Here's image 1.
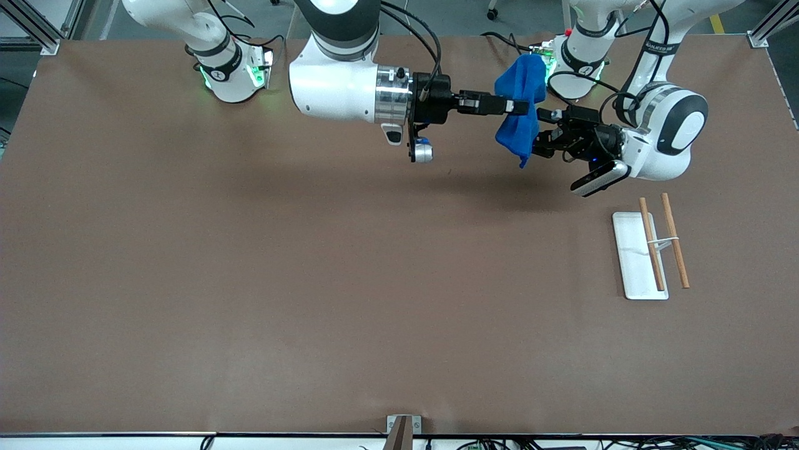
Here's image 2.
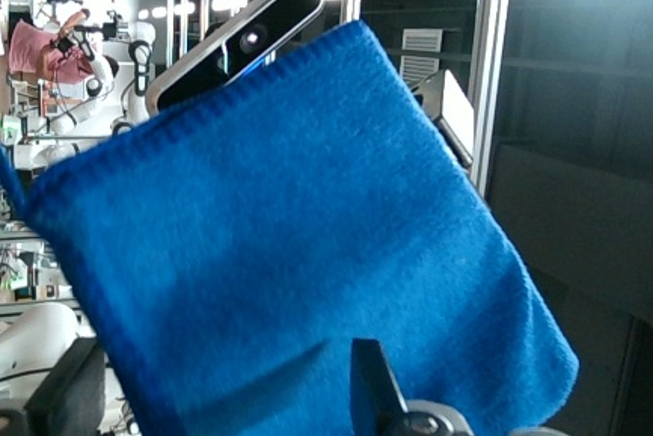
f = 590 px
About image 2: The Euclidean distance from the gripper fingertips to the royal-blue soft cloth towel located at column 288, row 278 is 3.5 cm.
